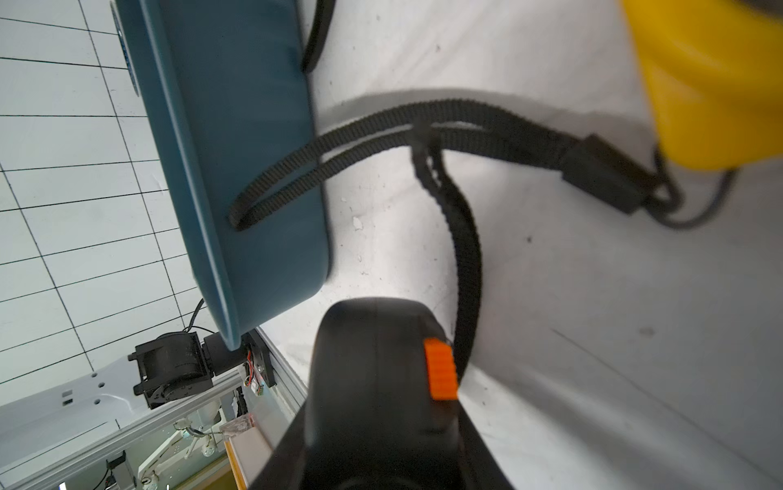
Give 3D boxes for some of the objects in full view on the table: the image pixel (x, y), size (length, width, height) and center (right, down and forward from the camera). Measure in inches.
1. black wrist strap: [591, 164]; [5.1, 3.2, 1.9]; [-0.3, -0.5, 3.6] in

